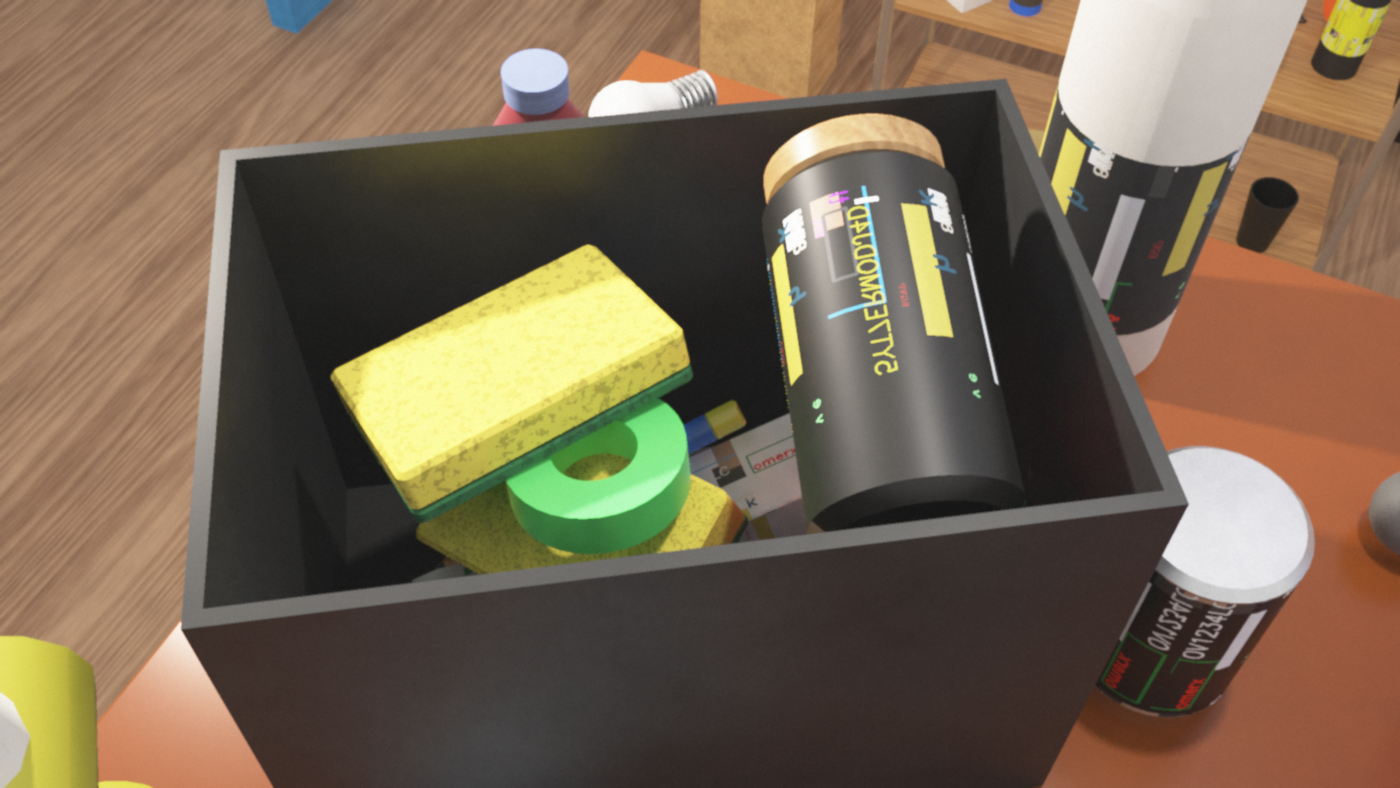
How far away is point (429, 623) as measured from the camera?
0.418 metres

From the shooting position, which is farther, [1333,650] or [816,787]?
[1333,650]

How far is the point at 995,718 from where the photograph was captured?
1.766 ft

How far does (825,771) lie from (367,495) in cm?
26.9

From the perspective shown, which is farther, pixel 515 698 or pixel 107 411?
pixel 107 411

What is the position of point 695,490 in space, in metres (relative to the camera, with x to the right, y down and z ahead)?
(-0.002, 0.036, 0.522)

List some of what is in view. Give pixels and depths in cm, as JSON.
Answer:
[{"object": "jar", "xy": [883, 330], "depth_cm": 45.6}, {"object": "sponge", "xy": [510, 379], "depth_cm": 50.1}]

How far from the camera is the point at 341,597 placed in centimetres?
40.7

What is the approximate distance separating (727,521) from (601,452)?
0.178 ft

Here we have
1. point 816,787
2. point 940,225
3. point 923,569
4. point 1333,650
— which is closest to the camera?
point 923,569

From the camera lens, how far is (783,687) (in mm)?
489

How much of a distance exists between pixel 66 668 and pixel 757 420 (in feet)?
1.109

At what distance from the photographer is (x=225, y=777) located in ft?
1.976

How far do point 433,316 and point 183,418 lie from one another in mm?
1394

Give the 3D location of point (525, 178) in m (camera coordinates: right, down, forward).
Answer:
(-0.068, -0.084, 0.546)

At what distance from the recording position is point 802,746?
1.745ft

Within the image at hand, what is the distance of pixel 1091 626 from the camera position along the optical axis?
1.598 feet

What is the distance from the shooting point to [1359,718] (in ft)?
2.049
